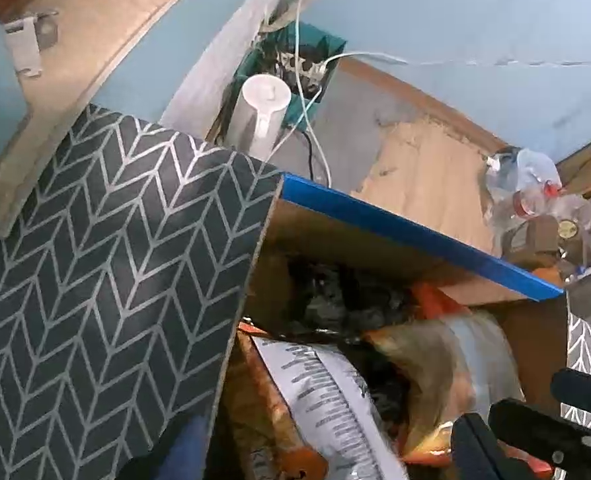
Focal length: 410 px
<question>how far away is the spot at pixel column 116, row 23 from the surface at column 396, row 249
Spell it out.</question>
<answer>Thirty-three centimetres</answer>
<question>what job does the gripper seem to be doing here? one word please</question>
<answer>packing</answer>
<question>Next, the distance between the black packet at pixel column 341, row 294 and the spot at pixel column 414, row 235. Spell it out.</question>
<answer>Seven centimetres</answer>
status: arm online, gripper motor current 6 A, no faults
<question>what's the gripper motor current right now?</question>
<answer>6 A</answer>
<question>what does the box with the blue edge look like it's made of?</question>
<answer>probably cardboard</answer>
<question>quick q: the surface at column 396, row 249 farther from cam than the surface at column 250, row 207?</question>
<answer>No</answer>
<question>More than 24 centimetres between the camera and the spot at pixel column 116, row 23?</question>
<answer>Yes</answer>
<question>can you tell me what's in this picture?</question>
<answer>a gripper is reaching over an open box with a blue edge that holds several shiny packets, next to a dark surface with a white chevron pattern.</answer>
